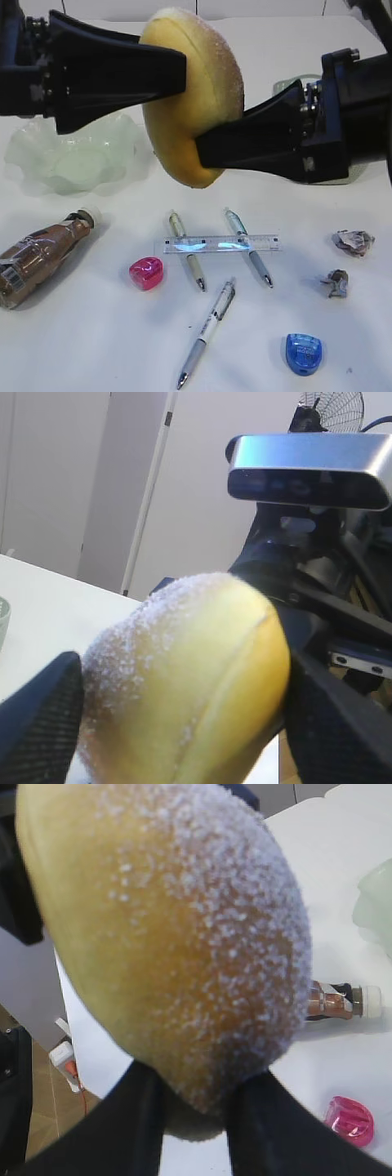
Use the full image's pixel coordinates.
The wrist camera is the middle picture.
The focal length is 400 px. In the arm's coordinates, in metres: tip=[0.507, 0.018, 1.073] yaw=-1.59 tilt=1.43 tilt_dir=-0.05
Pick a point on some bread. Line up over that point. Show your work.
Bread: at (192, 678)
Going straight down, the gripper lands at: (183, 680)
Gap right in the picture: about -0.004 m
Gap up in the picture: about -0.020 m
Picture right, in the arm's axes = (cos(yaw), sin(yaw)) = (cos(-1.59), sin(-1.59)) = (-0.019, -1.000)
Picture up, in the arm's axes = (-sin(yaw), cos(yaw)) = (1.000, -0.019)
Move = gap right * picture right + gap up * picture up = -0.004 * (-0.019, -1.000) + (-0.020) * (1.000, -0.019) = (-0.020, 0.004) m
New position = tip + move = (0.507, 0.018) + (-0.020, 0.004) = (0.487, 0.022) m
Length of the move = sqrt((-0.020)^2 + 0.004^2) = 0.02040 m
Lined up before moving (within 0.02 m)? 0.02040 >= 0.02, so no
